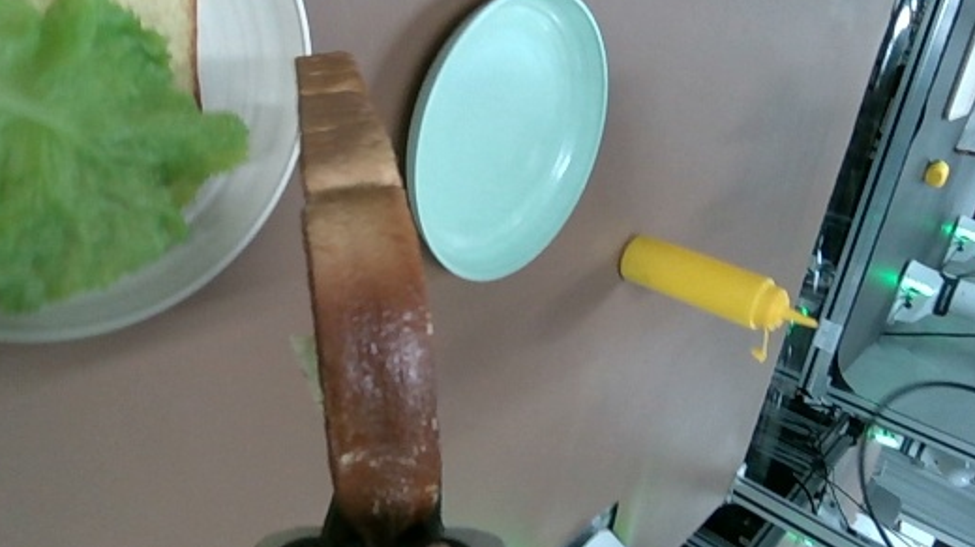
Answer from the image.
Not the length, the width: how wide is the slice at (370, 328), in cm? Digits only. 2.0
